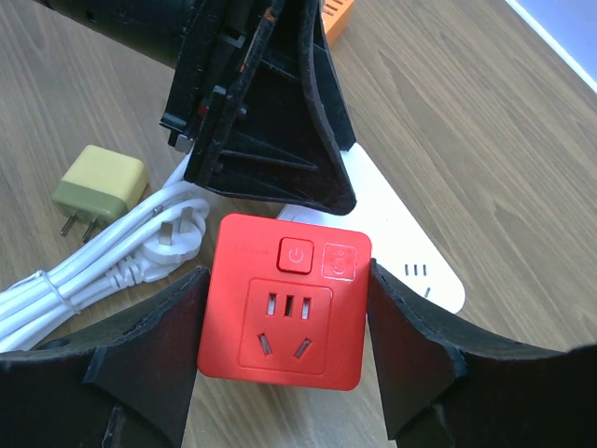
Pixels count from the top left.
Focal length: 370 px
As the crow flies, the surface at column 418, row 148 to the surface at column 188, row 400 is two hundred seventy-eight millimetres.
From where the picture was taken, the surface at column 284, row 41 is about one hundred twenty-nine millimetres away.
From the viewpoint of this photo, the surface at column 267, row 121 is one hundred fifty-five millimetres away.
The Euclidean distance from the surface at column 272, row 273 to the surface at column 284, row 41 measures eighty-three millimetres.
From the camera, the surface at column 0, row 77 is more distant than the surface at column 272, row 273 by one hundred forty-two millimetres.
